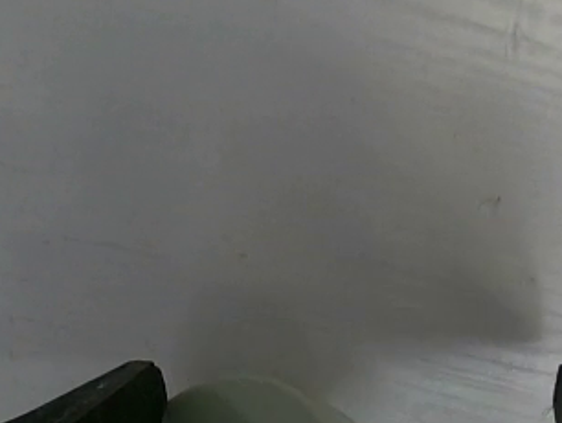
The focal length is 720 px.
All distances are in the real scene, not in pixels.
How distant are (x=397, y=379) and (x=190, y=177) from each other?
0.064m

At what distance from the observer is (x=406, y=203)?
14.8cm

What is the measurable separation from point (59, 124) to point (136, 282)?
0.035 meters

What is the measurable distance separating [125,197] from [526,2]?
87 millimetres

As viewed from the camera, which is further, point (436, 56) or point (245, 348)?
point (245, 348)

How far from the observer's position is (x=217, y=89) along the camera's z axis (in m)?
0.145

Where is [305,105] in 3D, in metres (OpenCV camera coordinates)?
(0.005, -0.020, 0.144)

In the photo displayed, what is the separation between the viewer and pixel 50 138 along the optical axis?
0.152 metres

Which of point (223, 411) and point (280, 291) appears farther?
point (280, 291)

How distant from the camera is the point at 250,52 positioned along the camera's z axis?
0.143 metres

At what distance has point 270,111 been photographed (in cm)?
14.6

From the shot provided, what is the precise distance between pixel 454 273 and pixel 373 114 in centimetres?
3.8

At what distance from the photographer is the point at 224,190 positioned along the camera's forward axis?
151 mm

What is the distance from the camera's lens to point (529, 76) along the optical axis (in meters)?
0.139

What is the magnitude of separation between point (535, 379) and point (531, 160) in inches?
2.02

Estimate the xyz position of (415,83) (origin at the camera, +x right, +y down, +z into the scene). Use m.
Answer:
(0.026, -0.025, 0.141)

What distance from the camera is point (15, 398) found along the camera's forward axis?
0.170 m

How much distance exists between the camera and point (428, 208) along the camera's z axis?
148 mm

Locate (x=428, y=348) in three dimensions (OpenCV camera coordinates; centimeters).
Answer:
(3.3, 3.1, 15.7)
